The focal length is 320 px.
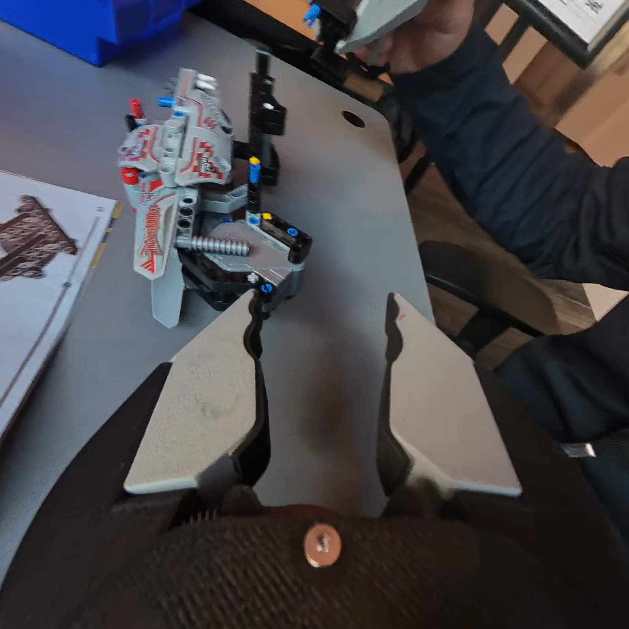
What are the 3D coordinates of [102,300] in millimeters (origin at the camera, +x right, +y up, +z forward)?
(-110, 7, 170)

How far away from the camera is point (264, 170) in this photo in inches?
7.89

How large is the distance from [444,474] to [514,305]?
1.352 ft

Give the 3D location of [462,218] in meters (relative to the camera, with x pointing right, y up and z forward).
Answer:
(0.980, 0.638, 2.087)

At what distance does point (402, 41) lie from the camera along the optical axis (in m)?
0.263

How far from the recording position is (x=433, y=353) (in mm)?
93

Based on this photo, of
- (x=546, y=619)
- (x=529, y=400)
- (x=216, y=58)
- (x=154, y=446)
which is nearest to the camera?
(x=546, y=619)

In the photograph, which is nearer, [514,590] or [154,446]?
[514,590]

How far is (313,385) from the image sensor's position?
0.189 m

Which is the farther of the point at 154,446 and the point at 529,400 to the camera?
the point at 529,400

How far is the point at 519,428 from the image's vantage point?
0.071 meters

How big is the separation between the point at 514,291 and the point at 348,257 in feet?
0.932

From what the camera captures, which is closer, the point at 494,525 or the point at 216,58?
the point at 494,525

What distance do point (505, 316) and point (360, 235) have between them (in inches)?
9.14

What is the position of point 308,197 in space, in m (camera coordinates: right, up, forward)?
(-0.005, 0.107, 0.296)

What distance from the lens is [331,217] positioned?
0.963 ft

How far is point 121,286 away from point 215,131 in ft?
0.324

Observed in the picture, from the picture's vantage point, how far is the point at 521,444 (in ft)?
0.220

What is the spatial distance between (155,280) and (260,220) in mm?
61

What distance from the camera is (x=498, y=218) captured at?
0.356m

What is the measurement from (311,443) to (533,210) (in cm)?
34.7

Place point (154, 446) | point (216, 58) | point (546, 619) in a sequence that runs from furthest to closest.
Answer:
point (216, 58) > point (154, 446) > point (546, 619)

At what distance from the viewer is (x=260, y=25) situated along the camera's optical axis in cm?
44.4
